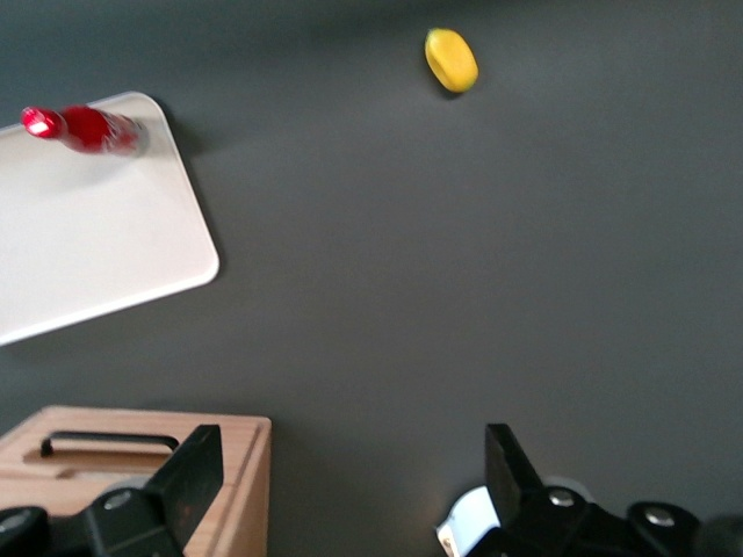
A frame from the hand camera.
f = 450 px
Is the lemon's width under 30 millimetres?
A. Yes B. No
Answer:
B. No
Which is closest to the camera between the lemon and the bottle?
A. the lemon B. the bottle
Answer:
B. the bottle
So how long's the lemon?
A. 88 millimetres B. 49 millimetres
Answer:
A. 88 millimetres
